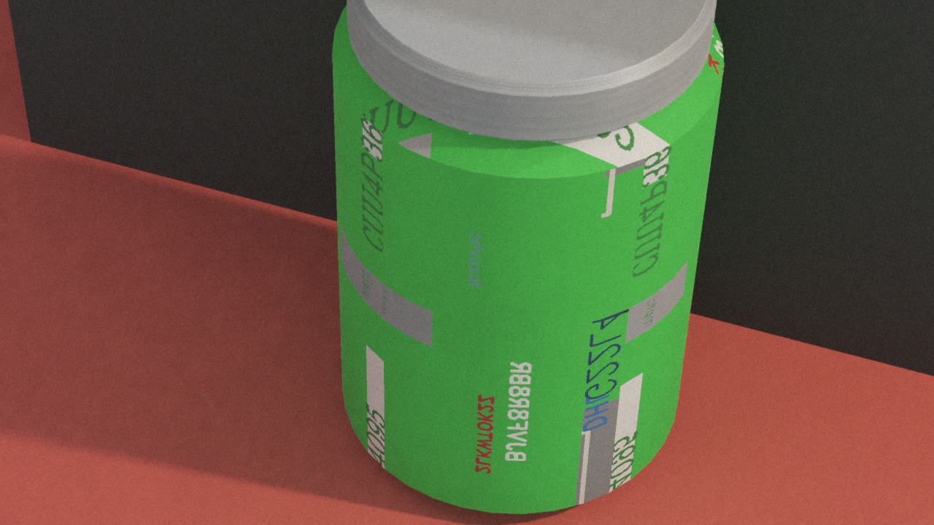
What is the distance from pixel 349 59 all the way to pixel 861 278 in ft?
0.494

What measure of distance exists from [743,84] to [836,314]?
0.235 feet

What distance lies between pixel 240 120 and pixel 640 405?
0.140 metres

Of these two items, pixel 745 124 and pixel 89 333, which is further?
pixel 89 333

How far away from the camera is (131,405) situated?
509mm

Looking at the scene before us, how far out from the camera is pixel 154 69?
0.541 meters

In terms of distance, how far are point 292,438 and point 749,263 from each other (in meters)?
0.120

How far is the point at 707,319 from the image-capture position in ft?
1.751

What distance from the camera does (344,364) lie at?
49.0 centimetres

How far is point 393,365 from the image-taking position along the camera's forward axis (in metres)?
0.460

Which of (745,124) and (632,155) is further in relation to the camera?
(745,124)

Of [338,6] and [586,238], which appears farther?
[338,6]

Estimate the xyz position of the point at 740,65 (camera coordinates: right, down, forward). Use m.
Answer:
(0.062, -0.045, 0.477)

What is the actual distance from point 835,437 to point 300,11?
166 millimetres

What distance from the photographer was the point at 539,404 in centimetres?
45.4

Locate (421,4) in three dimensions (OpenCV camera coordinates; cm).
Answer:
(-0.9, -5.1, 41.3)

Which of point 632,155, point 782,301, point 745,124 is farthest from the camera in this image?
point 782,301

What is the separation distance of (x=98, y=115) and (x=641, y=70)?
0.676ft

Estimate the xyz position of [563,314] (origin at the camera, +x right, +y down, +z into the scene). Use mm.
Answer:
(20, 11, 435)

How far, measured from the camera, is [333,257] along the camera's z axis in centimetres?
54.7

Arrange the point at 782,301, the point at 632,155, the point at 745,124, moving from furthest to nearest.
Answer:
1. the point at 782,301
2. the point at 745,124
3. the point at 632,155

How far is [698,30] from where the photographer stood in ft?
1.349

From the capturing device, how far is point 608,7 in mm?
414
